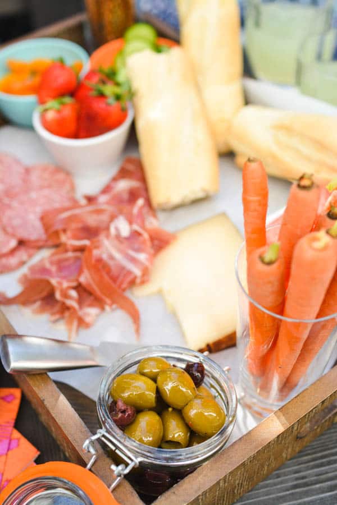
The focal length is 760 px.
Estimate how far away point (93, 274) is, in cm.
65.1
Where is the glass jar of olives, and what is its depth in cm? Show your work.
Position in the image: (168, 408)
Opposite edges: (114, 486), (199, 352)
Size in pixels = √((199 - 114)² + (486 - 352)²) = 159 px
True size ≈ 10.1 cm
Depth = focal length · true size / size in pixels = 760 · 10.1 / 159 = 48.3 cm
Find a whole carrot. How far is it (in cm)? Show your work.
Position in the image: (268, 299)
Opposite edges: (257, 376), (272, 243)
Size in pixels = √((272 - 257)² + (376 - 243)²) = 134 px
True size ≈ 8.4 cm
Depth = focal length · true size / size in pixels = 760 · 8.4 / 134 = 47.6 cm
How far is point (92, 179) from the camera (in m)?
0.774
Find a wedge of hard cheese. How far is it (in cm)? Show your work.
Position in the image: (200, 282)
Opposite edges: (199, 223), (201, 347)
Size in pixels = √((201 - 199)² + (347 - 223)²) = 124 px
True size ≈ 10.7 cm
Depth = focal length · true size / size in pixels = 760 · 10.7 / 124 = 65.6 cm
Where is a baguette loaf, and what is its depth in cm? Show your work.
Position in the image: (172, 129)
Opposite edges: (155, 53), (187, 202)
Size in pixels = √((187 - 155)² + (202 - 53)²) = 152 px
True size ≈ 14.7 cm
Depth = focal length · true size / size in pixels = 760 · 14.7 / 152 = 73.5 cm
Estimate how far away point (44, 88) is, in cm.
75.5
